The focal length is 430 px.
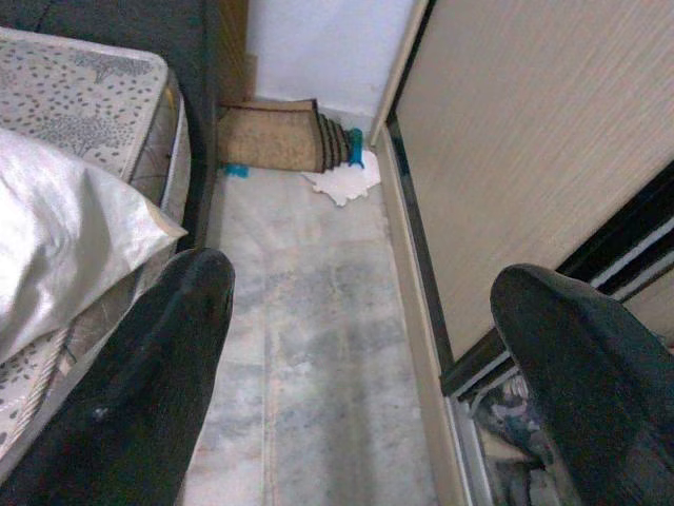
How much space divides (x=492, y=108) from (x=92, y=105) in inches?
24.78

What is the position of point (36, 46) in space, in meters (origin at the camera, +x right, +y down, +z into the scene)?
(-0.456, -0.305, 0.642)

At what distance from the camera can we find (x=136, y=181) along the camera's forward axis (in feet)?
1.75

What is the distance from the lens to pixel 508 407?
0.71 m

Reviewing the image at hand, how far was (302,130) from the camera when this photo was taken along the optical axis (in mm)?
1176

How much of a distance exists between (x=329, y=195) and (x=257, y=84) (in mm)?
383

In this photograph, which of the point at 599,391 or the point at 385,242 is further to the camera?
the point at 385,242

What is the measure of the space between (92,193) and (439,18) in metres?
0.90

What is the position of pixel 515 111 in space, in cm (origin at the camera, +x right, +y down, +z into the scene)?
(27.8, -22.2, 68.1)

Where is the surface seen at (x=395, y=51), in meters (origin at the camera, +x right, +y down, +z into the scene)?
(0.150, -0.545, 1.173)

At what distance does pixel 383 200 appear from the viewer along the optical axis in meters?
1.20

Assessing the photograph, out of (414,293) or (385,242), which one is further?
(385,242)

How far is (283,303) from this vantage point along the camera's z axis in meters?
0.93

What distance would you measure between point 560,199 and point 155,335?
0.60 m

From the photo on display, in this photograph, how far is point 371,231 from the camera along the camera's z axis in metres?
1.11

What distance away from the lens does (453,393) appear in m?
0.79

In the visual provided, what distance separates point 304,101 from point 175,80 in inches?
22.84

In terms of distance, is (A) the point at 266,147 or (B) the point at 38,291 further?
(A) the point at 266,147

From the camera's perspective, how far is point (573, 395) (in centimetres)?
7.3

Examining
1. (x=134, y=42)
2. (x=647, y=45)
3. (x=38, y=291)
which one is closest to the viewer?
(x=38, y=291)

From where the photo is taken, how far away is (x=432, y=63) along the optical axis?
100.9cm

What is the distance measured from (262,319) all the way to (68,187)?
1.889 feet

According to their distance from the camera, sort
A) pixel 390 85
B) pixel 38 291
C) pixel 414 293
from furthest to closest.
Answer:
1. pixel 390 85
2. pixel 414 293
3. pixel 38 291
